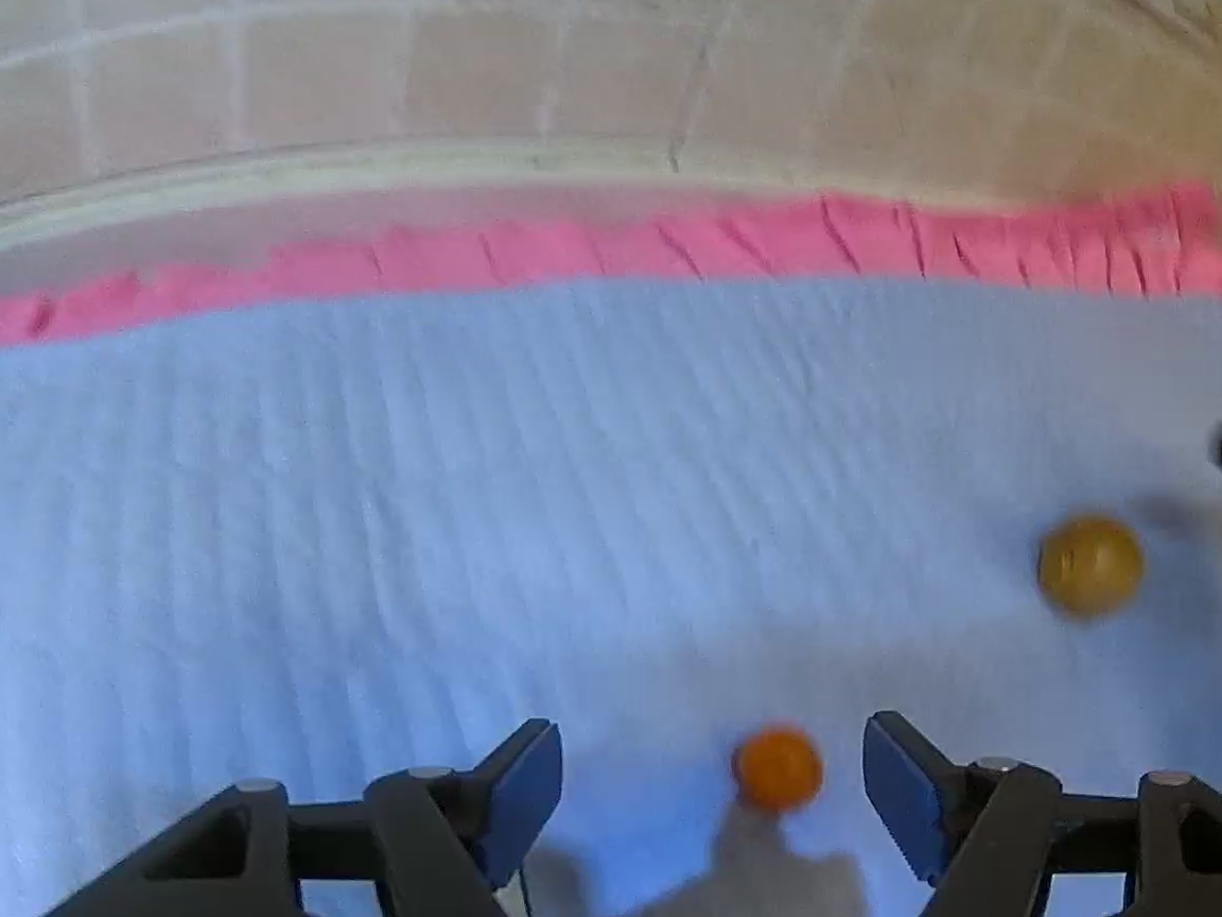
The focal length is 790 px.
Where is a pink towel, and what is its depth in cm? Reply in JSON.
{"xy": [712, 246], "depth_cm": 37.1}
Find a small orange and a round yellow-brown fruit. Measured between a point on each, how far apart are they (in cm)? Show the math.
Small orange: at (778, 766), depth ~ 21.3 cm
Round yellow-brown fruit: at (1088, 565), depth ~ 28.2 cm
Difference in the image plane ~ 13.8 cm
Depth difference = 28.2 - 21.3 = 6.9 cm
Total distance = sqrt(difference in the image plane**2 + depth difference**2) = sqrt(13.8**2 + 6.9**2) = 15.4 cm
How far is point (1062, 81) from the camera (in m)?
0.406
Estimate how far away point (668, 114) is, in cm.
35.2
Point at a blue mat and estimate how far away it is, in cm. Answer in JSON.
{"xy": [394, 543], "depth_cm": 22.5}
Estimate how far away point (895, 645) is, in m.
0.261
